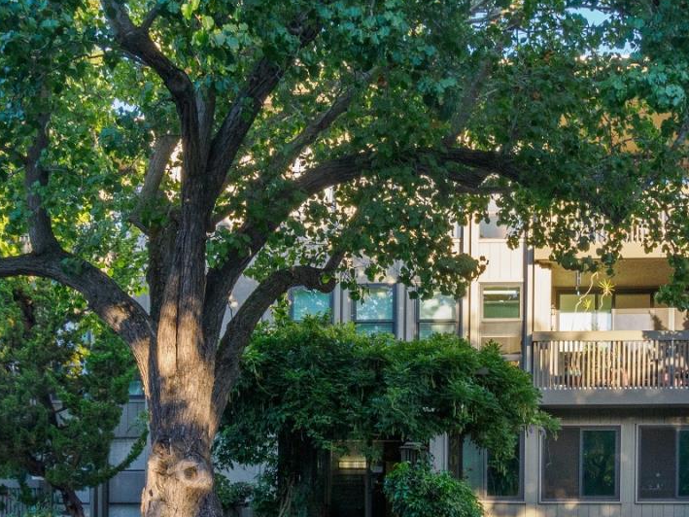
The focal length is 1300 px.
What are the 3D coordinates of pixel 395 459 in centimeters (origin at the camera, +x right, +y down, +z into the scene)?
(84, 333, 2141)

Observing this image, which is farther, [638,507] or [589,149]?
[638,507]

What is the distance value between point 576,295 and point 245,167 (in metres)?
13.1

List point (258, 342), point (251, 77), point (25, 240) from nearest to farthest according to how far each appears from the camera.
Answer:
point (251, 77)
point (258, 342)
point (25, 240)

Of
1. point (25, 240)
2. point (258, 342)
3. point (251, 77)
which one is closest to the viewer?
point (251, 77)

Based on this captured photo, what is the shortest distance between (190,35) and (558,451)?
15.1 meters

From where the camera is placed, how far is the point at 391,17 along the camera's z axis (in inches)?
432

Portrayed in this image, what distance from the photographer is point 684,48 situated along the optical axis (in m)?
11.4

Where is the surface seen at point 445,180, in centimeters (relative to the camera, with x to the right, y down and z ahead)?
(106, -82, 1355)

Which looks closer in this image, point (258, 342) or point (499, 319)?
point (258, 342)

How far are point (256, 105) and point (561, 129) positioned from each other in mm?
3471

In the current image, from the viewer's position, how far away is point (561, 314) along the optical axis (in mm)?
25537

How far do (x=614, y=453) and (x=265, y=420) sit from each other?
871 centimetres

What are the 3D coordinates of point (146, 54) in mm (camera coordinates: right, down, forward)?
(-1761, -1809, 11685)

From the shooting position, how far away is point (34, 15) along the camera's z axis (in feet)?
35.7

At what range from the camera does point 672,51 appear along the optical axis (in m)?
11.3

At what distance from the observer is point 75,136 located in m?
13.9

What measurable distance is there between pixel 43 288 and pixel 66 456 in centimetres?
306

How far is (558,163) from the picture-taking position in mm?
13073

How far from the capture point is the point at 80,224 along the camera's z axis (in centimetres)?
1764

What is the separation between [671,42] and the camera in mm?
11379

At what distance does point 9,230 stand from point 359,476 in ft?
43.4

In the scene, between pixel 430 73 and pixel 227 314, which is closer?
pixel 430 73
